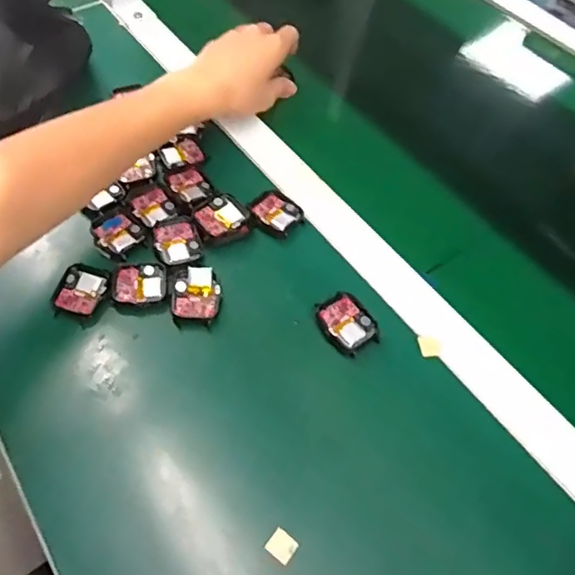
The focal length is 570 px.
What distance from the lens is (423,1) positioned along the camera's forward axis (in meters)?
0.924

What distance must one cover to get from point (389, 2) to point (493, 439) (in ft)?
2.556

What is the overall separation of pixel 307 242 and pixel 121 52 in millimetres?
414

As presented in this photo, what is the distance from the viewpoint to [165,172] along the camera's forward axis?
510 millimetres

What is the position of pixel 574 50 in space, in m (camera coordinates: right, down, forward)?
(0.364, -0.309, 0.760)

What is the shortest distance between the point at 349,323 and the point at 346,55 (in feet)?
2.519

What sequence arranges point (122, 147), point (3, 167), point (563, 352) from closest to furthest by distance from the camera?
point (3, 167) < point (122, 147) < point (563, 352)

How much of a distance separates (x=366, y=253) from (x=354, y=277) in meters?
0.024

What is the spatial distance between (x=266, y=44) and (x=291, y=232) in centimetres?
18.3

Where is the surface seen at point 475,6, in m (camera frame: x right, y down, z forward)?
(0.293, -0.448, 0.905)

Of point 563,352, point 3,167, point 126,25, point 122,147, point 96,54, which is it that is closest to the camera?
point 3,167

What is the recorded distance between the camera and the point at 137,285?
444 millimetres

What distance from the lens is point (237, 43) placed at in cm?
51.6

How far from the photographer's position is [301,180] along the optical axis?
0.521 m

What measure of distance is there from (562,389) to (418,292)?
0.399ft

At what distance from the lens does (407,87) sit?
1060mm

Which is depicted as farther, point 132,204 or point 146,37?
point 146,37

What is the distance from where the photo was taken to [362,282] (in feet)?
1.604

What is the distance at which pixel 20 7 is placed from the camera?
54.8 cm

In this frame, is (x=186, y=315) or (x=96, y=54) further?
(x=96, y=54)

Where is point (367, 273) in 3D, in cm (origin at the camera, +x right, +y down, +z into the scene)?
(6.3, -1.5, 48.9)

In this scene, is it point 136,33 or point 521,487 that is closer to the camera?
point 521,487

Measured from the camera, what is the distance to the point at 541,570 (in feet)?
1.329
